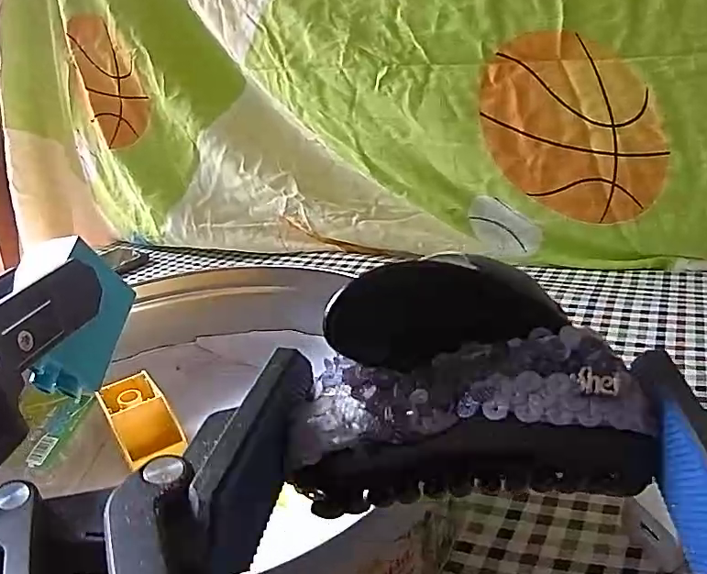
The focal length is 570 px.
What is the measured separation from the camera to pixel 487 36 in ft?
1.325

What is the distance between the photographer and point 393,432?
0.097 m

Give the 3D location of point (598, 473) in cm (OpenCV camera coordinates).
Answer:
(4.2, 3.4, 9.0)

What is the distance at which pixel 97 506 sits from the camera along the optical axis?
0.254 feet

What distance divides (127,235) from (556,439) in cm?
66.7

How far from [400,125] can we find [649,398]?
410mm

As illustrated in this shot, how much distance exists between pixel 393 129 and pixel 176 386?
28.0 cm

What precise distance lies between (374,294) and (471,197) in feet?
1.304

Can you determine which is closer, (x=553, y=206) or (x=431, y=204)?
(x=553, y=206)

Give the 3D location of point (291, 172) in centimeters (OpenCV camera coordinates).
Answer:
(-6.4, -11.2, 55.4)

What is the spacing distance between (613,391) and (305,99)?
464 mm

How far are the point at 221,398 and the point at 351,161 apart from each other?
0.269 m

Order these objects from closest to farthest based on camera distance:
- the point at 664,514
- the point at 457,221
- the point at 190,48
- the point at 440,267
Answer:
the point at 440,267 < the point at 664,514 < the point at 457,221 < the point at 190,48

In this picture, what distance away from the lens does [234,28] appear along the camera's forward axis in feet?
1.654

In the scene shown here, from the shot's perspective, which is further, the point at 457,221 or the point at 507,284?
the point at 457,221

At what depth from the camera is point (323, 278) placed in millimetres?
348

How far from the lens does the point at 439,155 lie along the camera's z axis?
468 mm

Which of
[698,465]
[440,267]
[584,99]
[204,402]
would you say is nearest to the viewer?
[698,465]

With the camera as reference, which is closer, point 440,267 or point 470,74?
point 440,267

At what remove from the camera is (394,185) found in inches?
20.13

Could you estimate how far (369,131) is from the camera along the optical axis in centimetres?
48.9

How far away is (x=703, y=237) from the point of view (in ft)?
1.310

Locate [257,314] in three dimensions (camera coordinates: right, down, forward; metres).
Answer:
(-0.066, 0.019, 0.382)
